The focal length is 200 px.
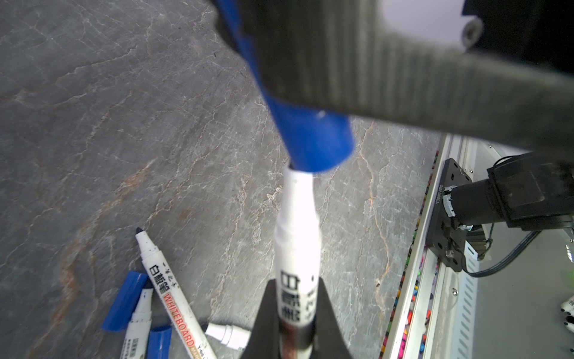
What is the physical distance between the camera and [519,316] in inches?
13.56

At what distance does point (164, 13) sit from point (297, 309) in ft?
1.035

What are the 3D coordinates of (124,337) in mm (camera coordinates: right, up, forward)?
(-119, -107, 144)

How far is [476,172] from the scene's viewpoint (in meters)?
0.438

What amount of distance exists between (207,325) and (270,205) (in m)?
0.110

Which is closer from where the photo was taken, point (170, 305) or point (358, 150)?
point (170, 305)

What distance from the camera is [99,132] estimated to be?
17.4 cm

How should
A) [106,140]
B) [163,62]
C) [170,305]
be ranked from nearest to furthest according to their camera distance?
1. [170,305]
2. [106,140]
3. [163,62]

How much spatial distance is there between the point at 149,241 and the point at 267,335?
0.145m

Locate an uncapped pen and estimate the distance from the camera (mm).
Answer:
(167, 295), 150 mm

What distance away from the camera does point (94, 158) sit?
6.59 inches

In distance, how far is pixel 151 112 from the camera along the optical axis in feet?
0.645

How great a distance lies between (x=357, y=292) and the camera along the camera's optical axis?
0.757 feet

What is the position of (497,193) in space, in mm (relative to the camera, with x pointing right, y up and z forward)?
(273, -21, 267)

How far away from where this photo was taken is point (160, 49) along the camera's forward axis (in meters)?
0.220

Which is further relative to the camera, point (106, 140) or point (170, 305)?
point (106, 140)

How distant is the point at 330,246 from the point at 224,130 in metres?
0.172

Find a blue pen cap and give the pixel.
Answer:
(310, 140)

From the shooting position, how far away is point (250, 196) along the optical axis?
21.2cm

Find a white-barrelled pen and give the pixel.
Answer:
(298, 236)
